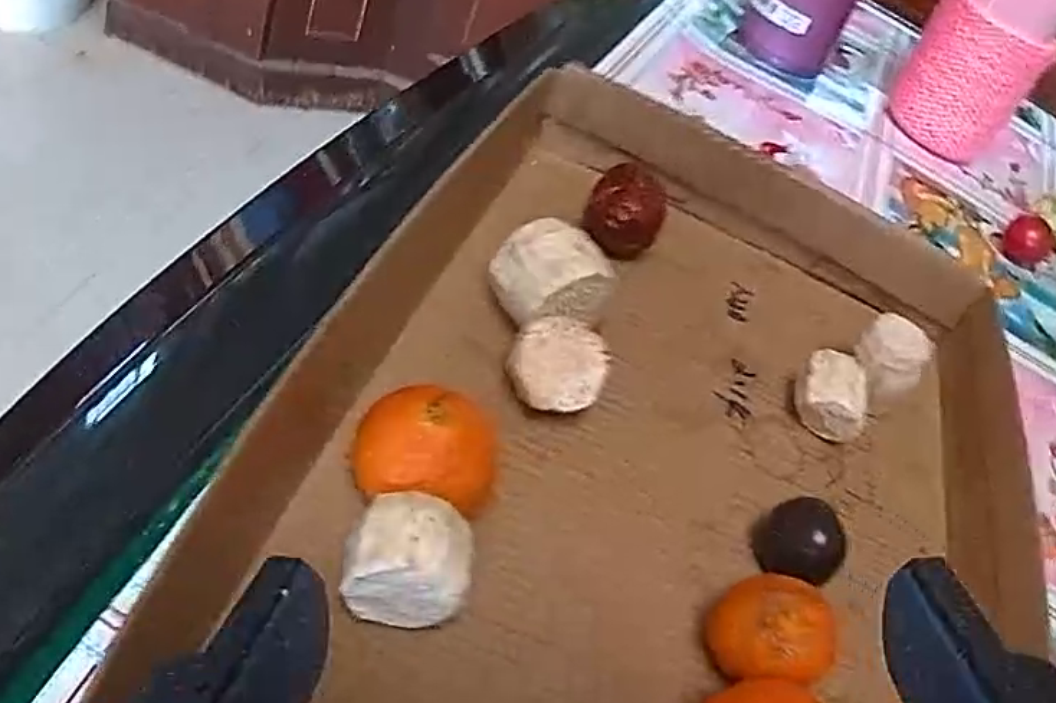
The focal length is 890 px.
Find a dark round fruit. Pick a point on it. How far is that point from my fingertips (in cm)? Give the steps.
Where the fingertips would meet: pixel (606, 559), depth ≈ 13.1 cm
Dark round fruit: pixel (799, 539), depth ≈ 23.3 cm
Ahead = object depth - fingertip depth = 23.3 - 13.1 = 10.2 cm
Right of the fingertips ≈ 5.3 cm
Down from the fingertips ≈ 2.3 cm
Distance = √(ahead² + right² + down²) = √(10.2² + 5.3² + 2.3²) = 11.7 cm
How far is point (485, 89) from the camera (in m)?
0.391
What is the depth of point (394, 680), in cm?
18.5
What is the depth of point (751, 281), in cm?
34.4
